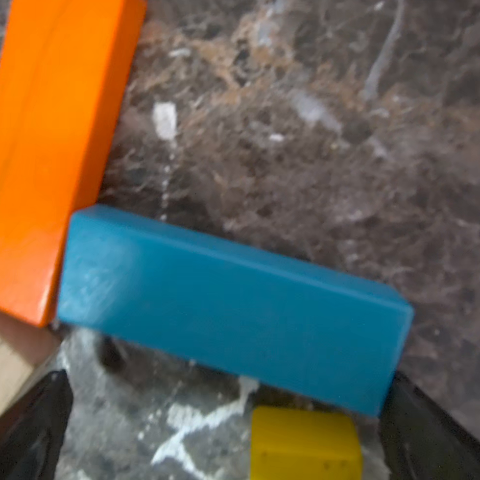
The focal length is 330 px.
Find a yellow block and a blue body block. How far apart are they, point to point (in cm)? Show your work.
Yellow block: pixel (304, 445), depth ≈ 9.0 cm
Blue body block: pixel (242, 309), depth ≈ 8.2 cm
Difference in the image plane ≈ 4.1 cm
Depth difference = 9.0 − 8.2 = 0.8 cm
Distance = √(difference in the image plane² + depth difference²) = √(4.1² + 0.8²) = 4.2 cm
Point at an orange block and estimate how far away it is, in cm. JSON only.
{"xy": [79, 7], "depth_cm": 8.0}
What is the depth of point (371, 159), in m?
0.09
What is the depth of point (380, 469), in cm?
10.3
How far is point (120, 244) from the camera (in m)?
0.08
